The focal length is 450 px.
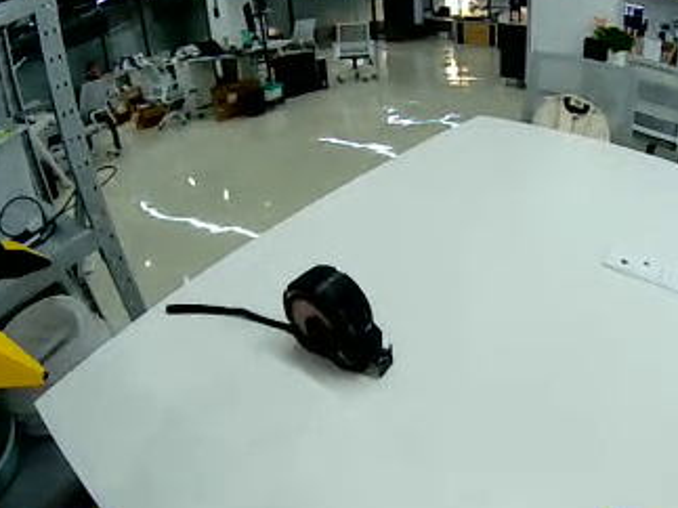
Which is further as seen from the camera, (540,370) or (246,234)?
(246,234)

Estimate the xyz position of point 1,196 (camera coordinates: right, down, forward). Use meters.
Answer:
(-0.810, -0.171, 0.837)

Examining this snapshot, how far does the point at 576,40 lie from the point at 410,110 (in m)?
2.61

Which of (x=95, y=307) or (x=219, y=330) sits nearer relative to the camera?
(x=219, y=330)

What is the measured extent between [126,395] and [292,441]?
19.4cm

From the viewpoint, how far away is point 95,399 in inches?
15.87

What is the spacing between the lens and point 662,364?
1.159 feet

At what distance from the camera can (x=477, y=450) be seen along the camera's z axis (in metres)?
0.31

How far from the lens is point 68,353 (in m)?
1.09

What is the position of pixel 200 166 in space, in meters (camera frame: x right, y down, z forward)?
(-1.133, -0.735, 3.491)

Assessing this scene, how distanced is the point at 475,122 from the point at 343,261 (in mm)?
702

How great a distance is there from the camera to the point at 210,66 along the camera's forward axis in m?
4.77

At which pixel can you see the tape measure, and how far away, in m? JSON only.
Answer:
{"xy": [332, 318], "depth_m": 0.378}

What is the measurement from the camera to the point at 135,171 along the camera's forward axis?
145.93 inches

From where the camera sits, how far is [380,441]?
0.33 m

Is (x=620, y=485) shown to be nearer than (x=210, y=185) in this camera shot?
Yes

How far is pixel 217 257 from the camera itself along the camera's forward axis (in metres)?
2.28

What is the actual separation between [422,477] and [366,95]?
5010mm
